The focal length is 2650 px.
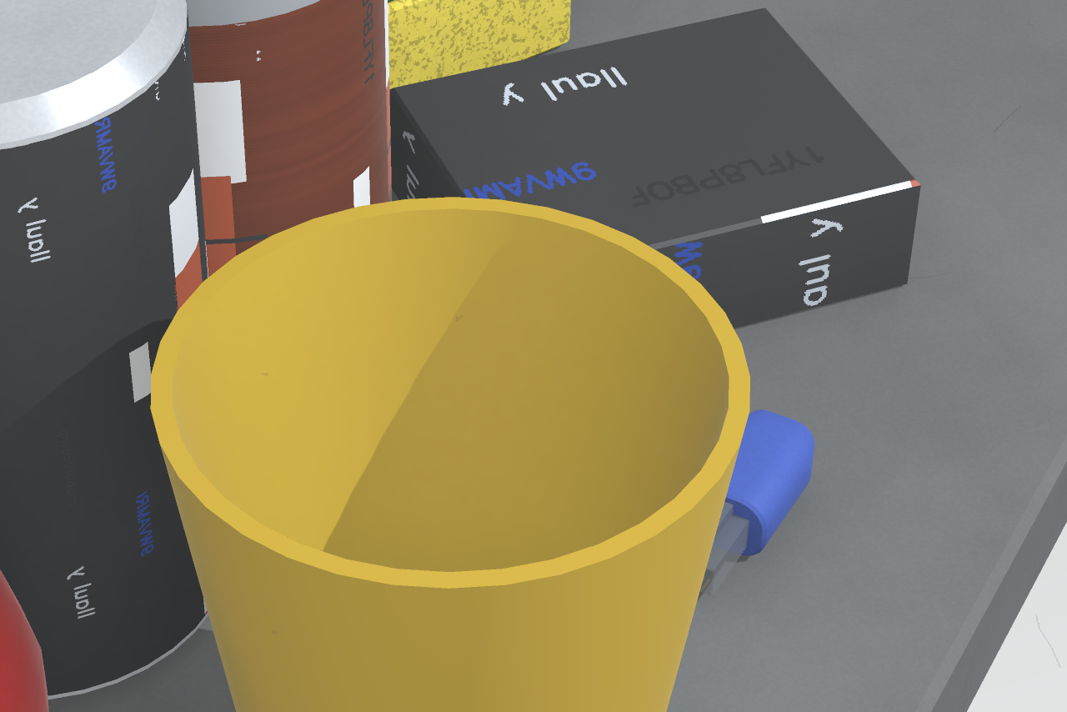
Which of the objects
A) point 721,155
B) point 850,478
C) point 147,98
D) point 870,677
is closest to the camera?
point 147,98

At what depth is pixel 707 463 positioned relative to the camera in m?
0.361

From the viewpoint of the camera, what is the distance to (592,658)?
1.188 feet

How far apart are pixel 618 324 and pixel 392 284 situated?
0.117ft

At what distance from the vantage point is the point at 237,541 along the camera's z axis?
1.152 feet

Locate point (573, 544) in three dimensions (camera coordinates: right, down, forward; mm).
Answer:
(7, 30, 429)

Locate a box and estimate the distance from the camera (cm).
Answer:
(679, 158), 53.1 cm

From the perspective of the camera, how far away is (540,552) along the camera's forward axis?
434mm

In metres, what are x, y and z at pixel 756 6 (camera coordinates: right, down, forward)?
(0.053, -0.082, 0.624)

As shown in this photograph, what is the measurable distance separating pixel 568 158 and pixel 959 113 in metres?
0.108

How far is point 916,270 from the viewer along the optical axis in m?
0.548

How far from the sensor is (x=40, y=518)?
0.421 m

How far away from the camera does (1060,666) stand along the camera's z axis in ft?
4.626

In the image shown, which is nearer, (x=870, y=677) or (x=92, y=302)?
(x=92, y=302)

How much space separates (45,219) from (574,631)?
0.100 metres

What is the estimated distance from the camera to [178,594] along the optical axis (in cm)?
45.0

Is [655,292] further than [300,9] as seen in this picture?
No

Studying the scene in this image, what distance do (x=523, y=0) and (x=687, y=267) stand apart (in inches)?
4.06
